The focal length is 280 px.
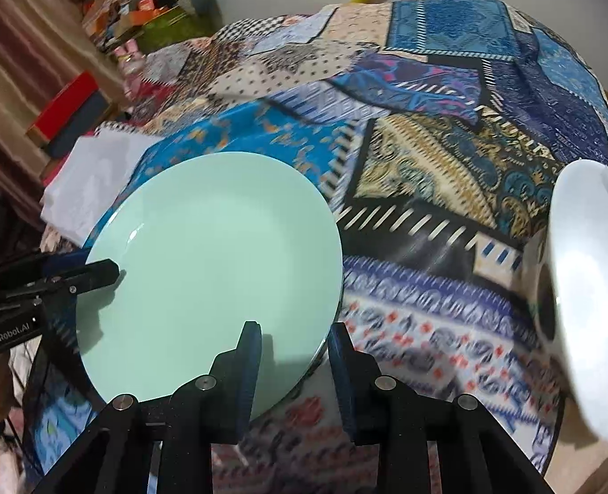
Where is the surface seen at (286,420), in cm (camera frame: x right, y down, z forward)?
(-0.7, 7.5, 10.3)

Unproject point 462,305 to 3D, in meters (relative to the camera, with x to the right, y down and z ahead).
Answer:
(0.073, 0.026, 0.110)

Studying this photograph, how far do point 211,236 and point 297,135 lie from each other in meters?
0.10

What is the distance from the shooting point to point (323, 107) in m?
0.22

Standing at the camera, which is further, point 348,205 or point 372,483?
point 348,205

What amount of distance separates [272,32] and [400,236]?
782 millimetres

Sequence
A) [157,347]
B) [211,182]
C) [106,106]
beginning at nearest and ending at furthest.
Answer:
[157,347] < [211,182] < [106,106]

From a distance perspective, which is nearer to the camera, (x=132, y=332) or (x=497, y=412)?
(x=497, y=412)

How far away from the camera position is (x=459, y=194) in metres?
0.13

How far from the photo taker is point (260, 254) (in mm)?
156

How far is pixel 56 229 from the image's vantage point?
1.519ft

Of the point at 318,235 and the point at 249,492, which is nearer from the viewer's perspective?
the point at 249,492

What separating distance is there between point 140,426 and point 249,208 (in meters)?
0.14

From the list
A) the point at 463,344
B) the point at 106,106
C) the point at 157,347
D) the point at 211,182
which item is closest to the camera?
the point at 463,344

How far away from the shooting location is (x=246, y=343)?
9.8 centimetres

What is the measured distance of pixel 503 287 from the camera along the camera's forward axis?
0.363 ft

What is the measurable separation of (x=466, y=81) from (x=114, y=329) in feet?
1.23

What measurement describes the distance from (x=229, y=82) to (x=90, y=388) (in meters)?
0.44

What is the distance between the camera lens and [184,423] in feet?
0.18

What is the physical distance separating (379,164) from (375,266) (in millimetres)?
70

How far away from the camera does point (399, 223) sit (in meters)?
0.14

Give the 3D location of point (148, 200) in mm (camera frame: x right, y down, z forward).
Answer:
(-118, -37, 186)

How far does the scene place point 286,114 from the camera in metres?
0.22
